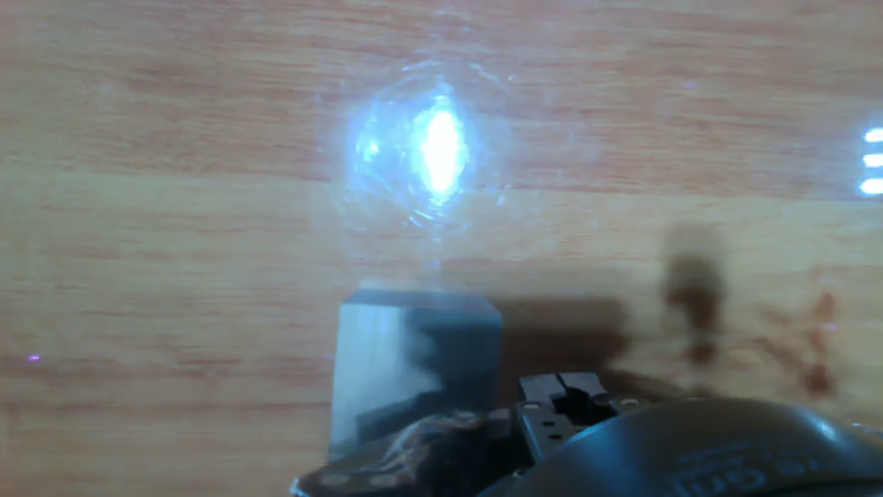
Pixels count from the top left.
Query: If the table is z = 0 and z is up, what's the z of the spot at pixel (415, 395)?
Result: about 5.9 centimetres
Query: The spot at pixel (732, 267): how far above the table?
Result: about 0.0 centimetres
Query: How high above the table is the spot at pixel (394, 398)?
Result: about 5.9 centimetres
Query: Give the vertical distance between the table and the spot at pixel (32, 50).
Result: about 0.0 centimetres
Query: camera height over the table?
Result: about 27.6 centimetres
